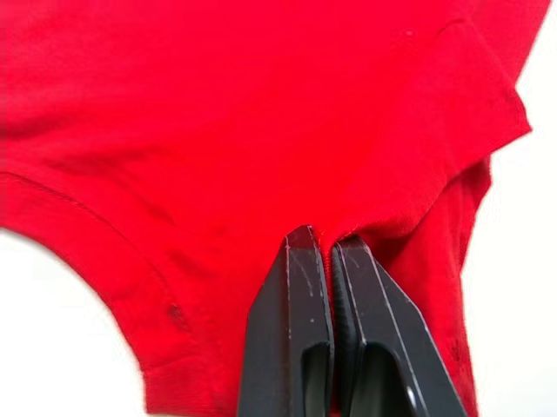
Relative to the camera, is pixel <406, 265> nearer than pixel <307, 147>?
Yes.
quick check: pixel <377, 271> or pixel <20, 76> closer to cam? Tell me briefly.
Pixel <377, 271> is in front.
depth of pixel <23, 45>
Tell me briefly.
Looks like 14.2cm.
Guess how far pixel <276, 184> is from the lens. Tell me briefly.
12.1cm or so.
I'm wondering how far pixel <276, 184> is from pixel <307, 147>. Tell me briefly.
About 1.9cm, straight-line.
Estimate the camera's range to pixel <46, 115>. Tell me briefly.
Roughly 13.0cm from the viewpoint.
